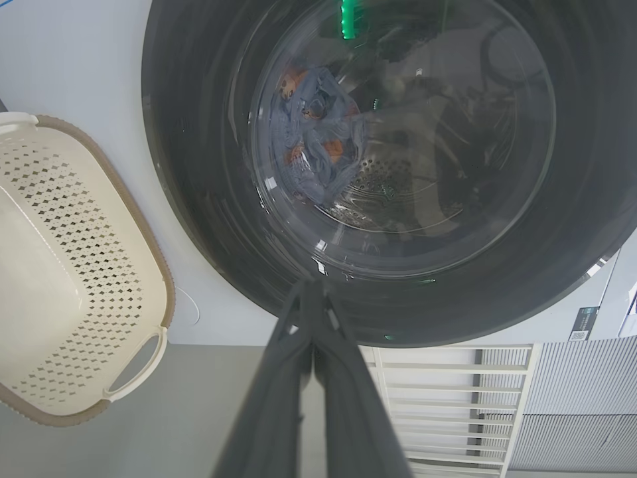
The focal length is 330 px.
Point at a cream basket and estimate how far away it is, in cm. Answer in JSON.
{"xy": [36, 287], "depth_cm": 40.4}
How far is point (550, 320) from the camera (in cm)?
39.2
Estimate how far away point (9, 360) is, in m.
0.360
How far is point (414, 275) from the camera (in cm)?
37.5
